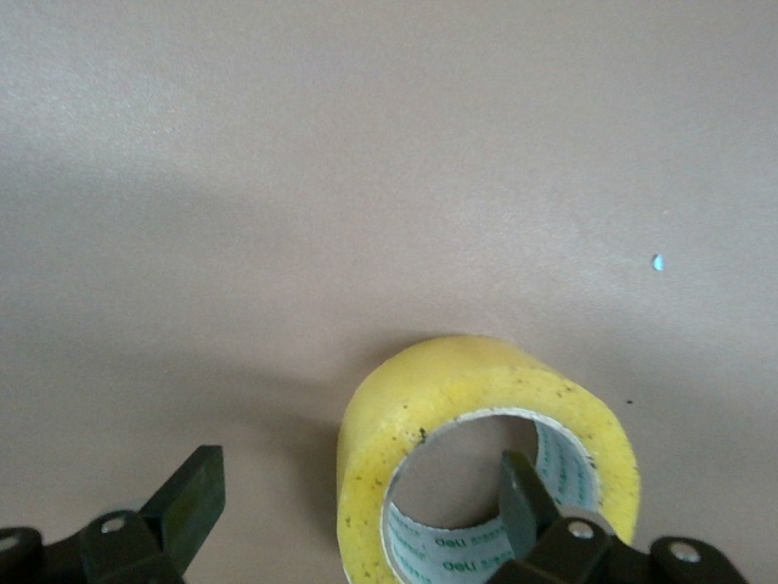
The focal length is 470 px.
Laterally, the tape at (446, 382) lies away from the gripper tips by 1.1 in to the right.
